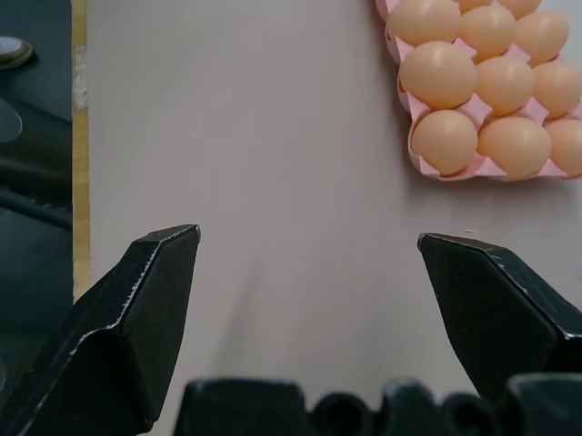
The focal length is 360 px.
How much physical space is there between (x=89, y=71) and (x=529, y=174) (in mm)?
296

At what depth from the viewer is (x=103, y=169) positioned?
218mm

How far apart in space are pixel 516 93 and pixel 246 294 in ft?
0.698

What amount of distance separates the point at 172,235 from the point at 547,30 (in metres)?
0.313

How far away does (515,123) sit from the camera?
224 mm

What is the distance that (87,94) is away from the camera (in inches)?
9.31

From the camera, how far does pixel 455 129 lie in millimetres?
211

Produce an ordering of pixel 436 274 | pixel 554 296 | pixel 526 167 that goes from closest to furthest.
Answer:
pixel 554 296
pixel 436 274
pixel 526 167

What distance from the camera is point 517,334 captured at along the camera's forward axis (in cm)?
6.4

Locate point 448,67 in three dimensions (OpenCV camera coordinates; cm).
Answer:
(10.0, -9.3, 22.1)

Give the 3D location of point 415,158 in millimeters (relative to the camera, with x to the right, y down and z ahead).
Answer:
(78, -36, 221)

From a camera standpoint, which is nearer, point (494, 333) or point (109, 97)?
point (494, 333)

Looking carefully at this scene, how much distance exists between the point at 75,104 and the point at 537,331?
10.45 inches

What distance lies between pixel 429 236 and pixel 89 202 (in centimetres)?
19.0

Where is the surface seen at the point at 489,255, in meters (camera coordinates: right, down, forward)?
(0.041, 0.008, 0.072)

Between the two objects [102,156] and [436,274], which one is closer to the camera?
[436,274]

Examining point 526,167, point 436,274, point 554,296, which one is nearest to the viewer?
point 554,296

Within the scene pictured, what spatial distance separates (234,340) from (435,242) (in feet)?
0.397

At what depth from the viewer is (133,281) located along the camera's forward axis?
0.064m

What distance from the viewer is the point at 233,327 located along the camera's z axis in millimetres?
182

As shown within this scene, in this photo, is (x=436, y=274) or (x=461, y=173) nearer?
(x=436, y=274)

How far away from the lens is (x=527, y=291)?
6.4 centimetres

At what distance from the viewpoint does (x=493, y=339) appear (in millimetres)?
71
